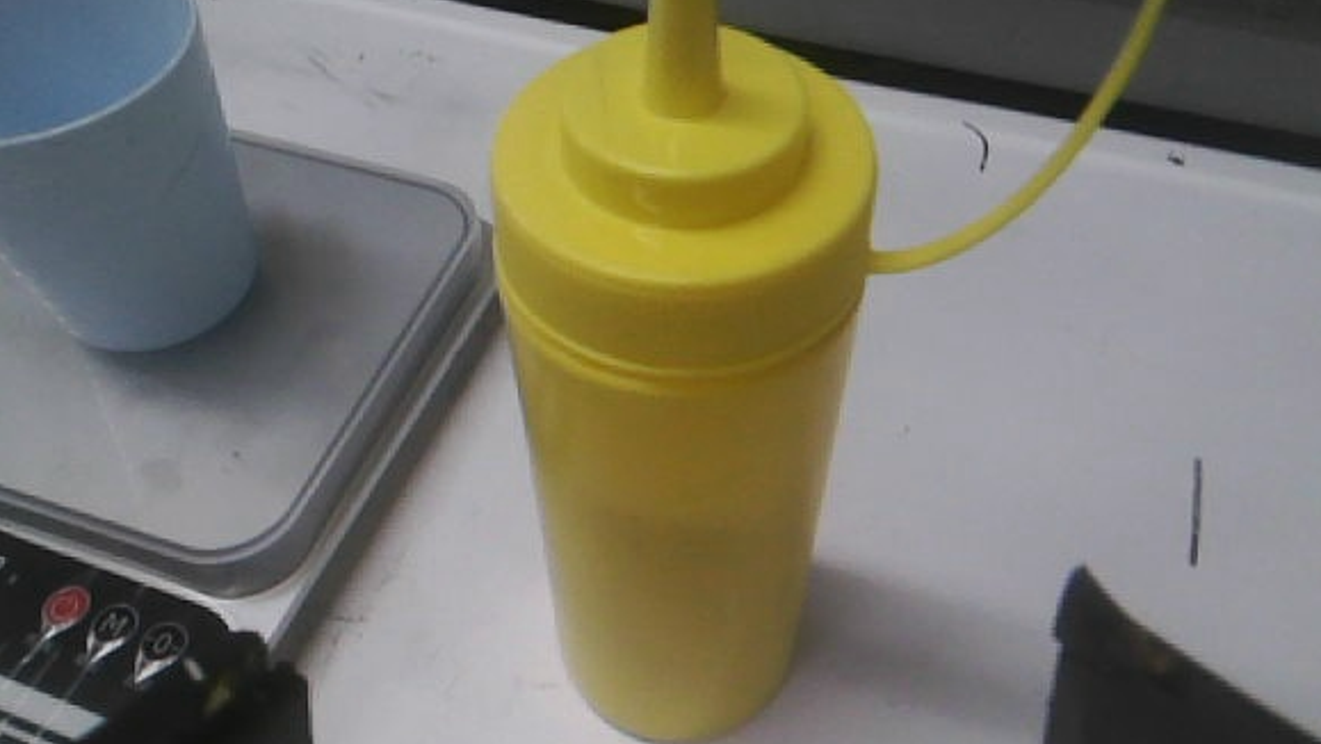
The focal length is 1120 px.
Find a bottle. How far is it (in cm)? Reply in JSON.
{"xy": [687, 172], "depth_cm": 15.8}
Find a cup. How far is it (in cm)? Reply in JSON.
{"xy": [33, 69], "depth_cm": 30.5}
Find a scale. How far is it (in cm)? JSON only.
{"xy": [135, 505], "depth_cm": 29.4}
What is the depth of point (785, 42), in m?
0.464
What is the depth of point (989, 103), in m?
0.442
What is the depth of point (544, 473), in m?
0.214
